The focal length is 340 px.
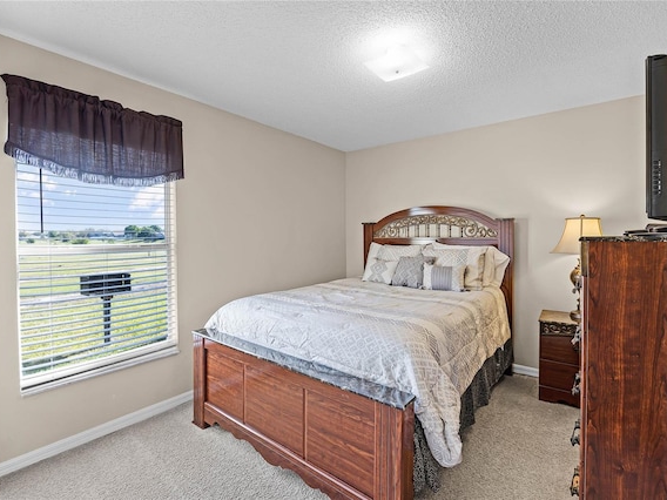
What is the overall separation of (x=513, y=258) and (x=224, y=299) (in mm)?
2891

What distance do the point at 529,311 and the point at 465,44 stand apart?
254cm

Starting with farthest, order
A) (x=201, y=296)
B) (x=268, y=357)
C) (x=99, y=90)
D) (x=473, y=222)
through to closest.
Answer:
(x=473, y=222) → (x=201, y=296) → (x=99, y=90) → (x=268, y=357)

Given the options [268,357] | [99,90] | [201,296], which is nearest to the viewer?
[268,357]

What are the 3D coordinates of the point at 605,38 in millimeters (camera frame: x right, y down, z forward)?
(1662, -1295, 2044)

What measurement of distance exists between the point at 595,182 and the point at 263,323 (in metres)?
3.11

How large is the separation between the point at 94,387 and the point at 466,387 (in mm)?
2522

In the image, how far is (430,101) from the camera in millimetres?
2996

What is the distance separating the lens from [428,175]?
4007 mm

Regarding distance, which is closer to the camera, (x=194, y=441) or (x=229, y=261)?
(x=194, y=441)

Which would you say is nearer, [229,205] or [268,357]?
[268,357]

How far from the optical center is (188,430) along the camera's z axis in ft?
8.05

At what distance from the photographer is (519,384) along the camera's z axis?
10.3 feet

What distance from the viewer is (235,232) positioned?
333 centimetres

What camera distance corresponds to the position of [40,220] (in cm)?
220

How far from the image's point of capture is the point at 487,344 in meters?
2.58

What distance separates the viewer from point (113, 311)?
8.31 feet

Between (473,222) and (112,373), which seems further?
(473,222)

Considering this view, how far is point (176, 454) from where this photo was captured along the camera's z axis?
217 centimetres

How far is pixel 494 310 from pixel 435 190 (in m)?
1.62

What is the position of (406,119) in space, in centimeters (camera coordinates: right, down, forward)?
(75, -133, 343)

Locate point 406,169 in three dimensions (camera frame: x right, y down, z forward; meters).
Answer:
(0.91, -1.00, 4.19)

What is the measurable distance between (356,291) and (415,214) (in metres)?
1.47
